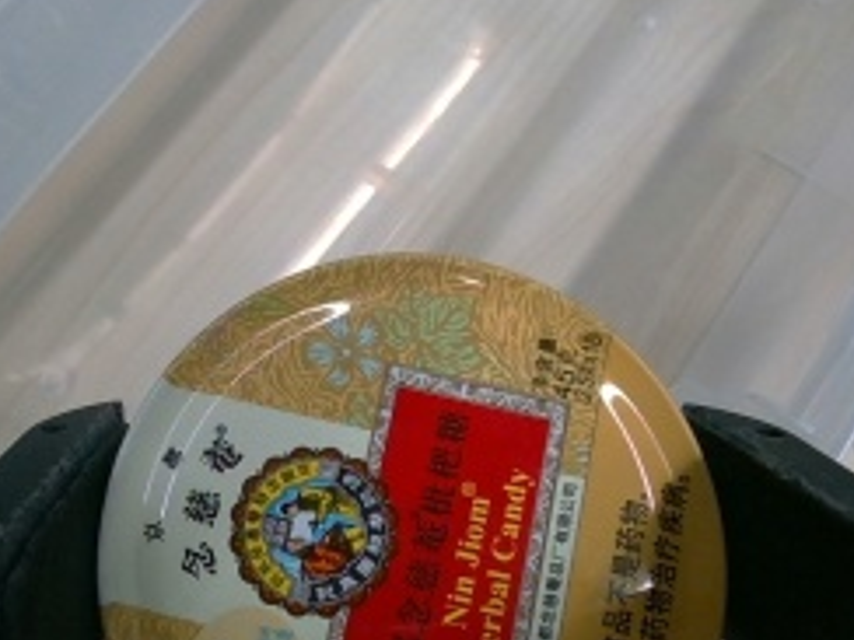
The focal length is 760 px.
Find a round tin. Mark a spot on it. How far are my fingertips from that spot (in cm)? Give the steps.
Where the fingertips would meet: at (397, 453), depth ≈ 11.4 cm
Round tin: at (411, 550), depth ≈ 7.9 cm
Ahead = object depth − fingertip depth = 7.9 − 11.4 = -3.5 cm
Right of the fingertips ≈ -0.1 cm
Down from the fingertips ≈ 0.8 cm
Total distance = √(ahead² + right² + down²) = √((-3.5)² + (-0.1)² + 0.8²) = 3.6 cm
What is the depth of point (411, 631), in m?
0.079
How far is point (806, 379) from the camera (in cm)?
22.0
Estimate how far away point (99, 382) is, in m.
0.225
